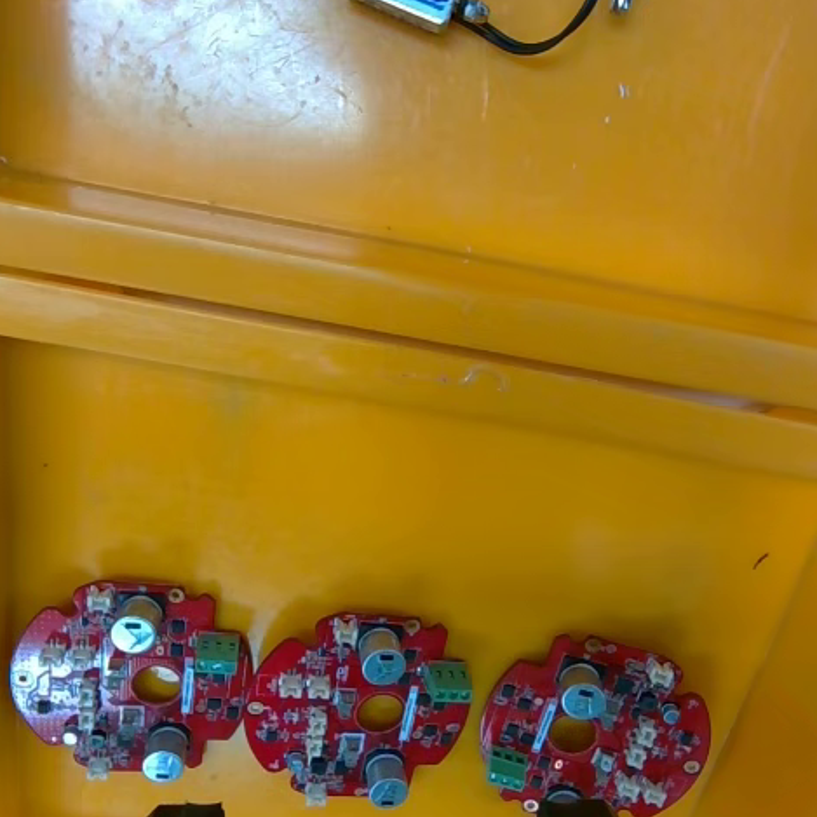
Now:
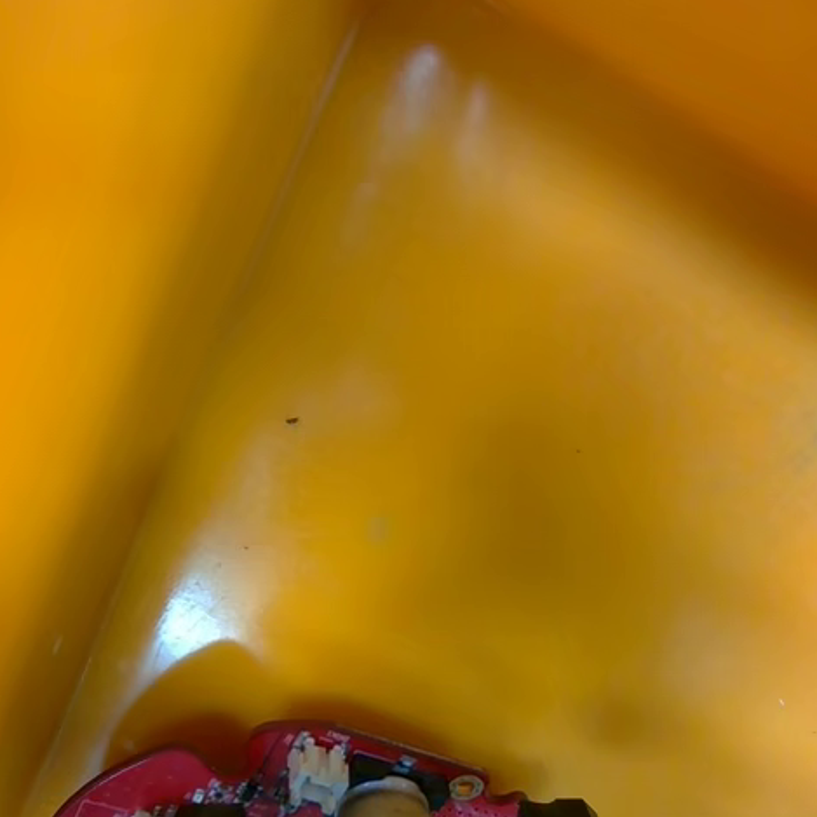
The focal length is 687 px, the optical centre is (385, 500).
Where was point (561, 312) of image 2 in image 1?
[114, 397]
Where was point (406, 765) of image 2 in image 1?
[142, 590]
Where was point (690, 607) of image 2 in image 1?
[226, 488]
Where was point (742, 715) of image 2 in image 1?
[278, 528]
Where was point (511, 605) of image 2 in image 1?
[159, 511]
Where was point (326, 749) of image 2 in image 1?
[103, 592]
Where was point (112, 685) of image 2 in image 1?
[25, 601]
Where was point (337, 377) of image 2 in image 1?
[52, 445]
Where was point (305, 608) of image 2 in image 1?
[84, 540]
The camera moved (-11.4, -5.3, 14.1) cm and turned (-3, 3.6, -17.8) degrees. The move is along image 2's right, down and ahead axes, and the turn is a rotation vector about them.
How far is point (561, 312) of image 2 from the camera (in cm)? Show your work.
Match in image 1: (114, 397)
Lens distortion: small
Without the rotation = (114, 397) rotated by (3, -3.6, 17.8) degrees = (112, 269)
Disparity in x = 112 - 561 = -449 px
Pixels from centre = 112 - 385 = -273 px
Depth = (focal length * move right - pixels from centre * move ahead) / disparity = (687 * (-11.4) - (-273) * 14.1) / (-449) = (-7831.8 - (-3849.3)) / (-449) = -3982.5 / (-449) = 8.9 cm
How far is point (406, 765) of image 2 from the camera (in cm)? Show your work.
Match in image 1: (142, 590)
Lens distortion: small
Without the rotation = (142, 590) rotated by (3, -3.6, 17.8) degrees = (83, 469)
Disparity in x = 83 - 406 = -323 px
Pixels from centre = 83 - 385 = -302 px
Depth = (focal length * move right - pixels from centre * move ahead) / disparity = (687 * (-11.4) - (-302) * 14.1) / (-323) = (-7831.8 - (-4258.2)) / (-323) = -3573.6 / (-323) = 11.1 cm
